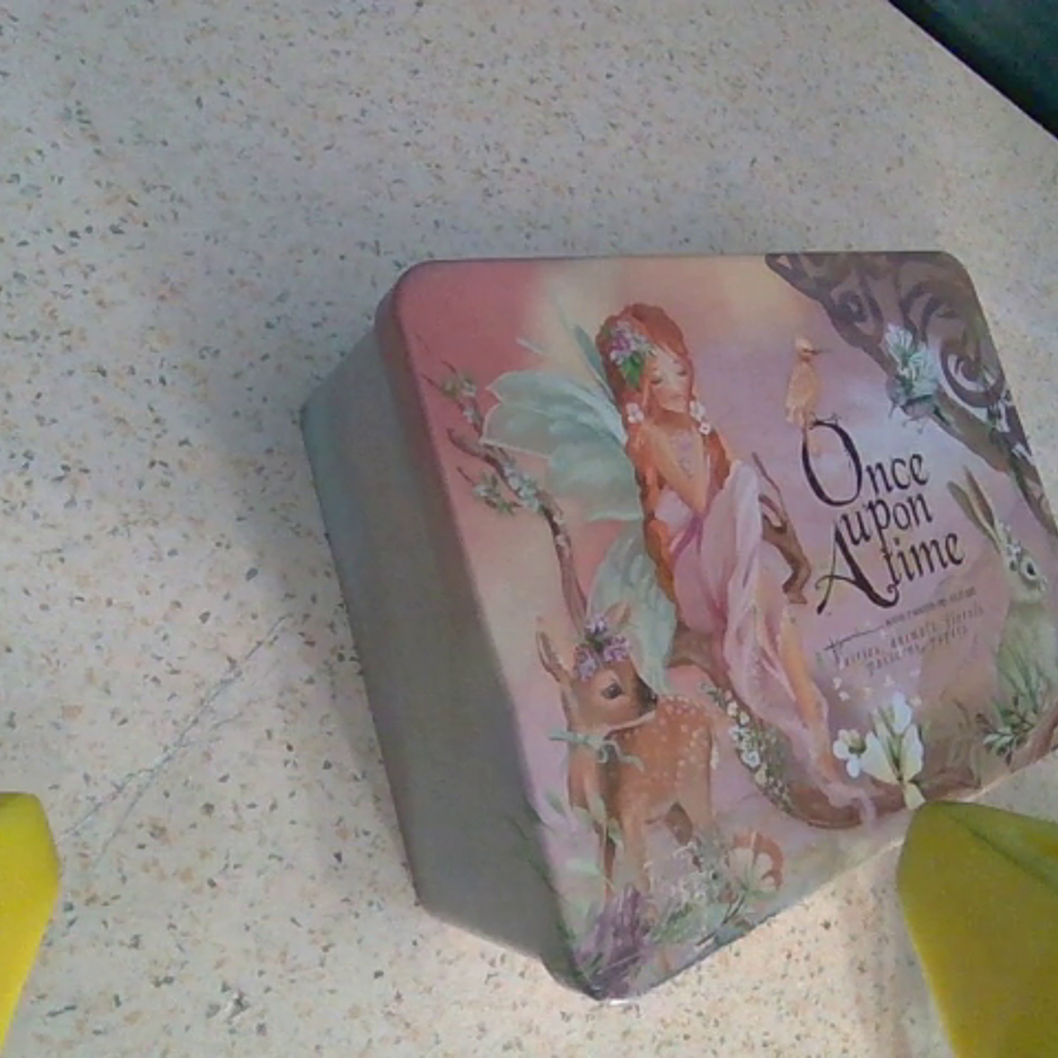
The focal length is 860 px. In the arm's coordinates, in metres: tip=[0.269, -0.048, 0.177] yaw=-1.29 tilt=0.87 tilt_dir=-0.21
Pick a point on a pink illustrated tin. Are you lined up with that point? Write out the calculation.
Pink illustrated tin: at (728, 598)
Spot straight below the gripper: (181, 795)
Offset right in the picture: about 0.120 m
Offset up in the picture: about 0.053 m
Picture right, in the arm's axes = (cos(yaw), sin(yaw)) = (cos(-1.29), sin(-1.29)) = (0.277, -0.961)
Picture up, in the arm's axes = (-sin(yaw), cos(yaw)) = (0.961, 0.277)
Move = offset right * picture right + offset up * picture up = 0.120 * (0.277, -0.961) + 0.053 * (0.961, 0.277) = (0.084, -0.101) m
Goal = tip + move = (0.269, -0.048) + (0.084, -0.101) = (0.353, -0.149) m
Length of the move = sqrt(0.084^2 + (-0.101)^2) = 0.131 m
Lined up (within 0.02 m)? 0.131 >= 0.02, so no
